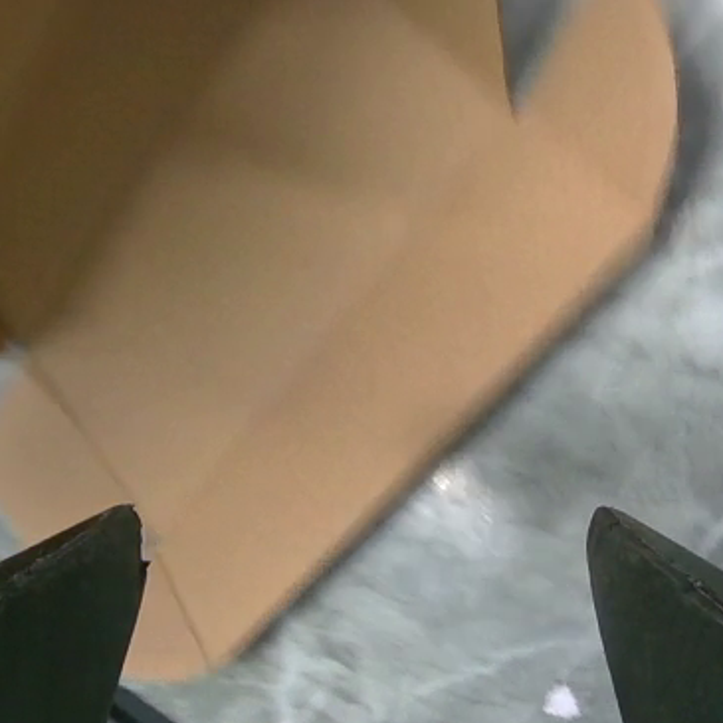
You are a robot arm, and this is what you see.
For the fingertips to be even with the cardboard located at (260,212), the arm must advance 118 millimetres.
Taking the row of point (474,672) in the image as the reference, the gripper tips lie above it.
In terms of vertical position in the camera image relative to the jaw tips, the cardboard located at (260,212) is further up.
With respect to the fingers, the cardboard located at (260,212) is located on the left.
